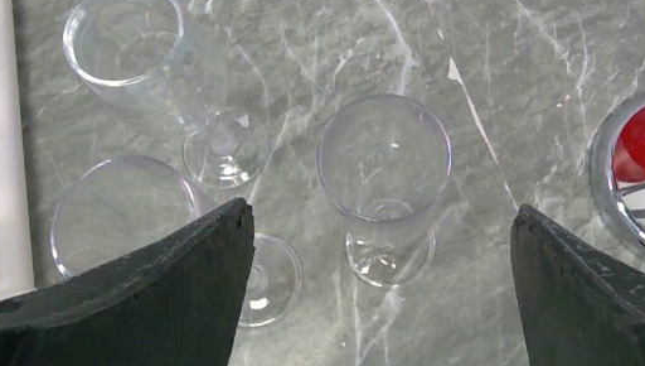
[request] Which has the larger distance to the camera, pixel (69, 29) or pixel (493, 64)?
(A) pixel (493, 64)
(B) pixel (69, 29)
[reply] (A) pixel (493, 64)
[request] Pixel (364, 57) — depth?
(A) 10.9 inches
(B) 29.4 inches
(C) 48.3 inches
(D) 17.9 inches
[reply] (D) 17.9 inches
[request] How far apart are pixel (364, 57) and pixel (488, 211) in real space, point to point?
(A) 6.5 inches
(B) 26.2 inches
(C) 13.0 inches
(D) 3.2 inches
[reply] (A) 6.5 inches
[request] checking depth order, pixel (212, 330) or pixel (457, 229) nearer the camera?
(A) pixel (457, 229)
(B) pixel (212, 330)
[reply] (B) pixel (212, 330)
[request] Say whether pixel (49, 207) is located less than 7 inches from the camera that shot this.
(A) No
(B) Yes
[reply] (A) No
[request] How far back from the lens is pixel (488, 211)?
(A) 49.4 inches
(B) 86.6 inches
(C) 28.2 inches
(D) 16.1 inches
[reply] (D) 16.1 inches
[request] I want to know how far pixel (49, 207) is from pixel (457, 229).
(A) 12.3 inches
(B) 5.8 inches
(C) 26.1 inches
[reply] (A) 12.3 inches
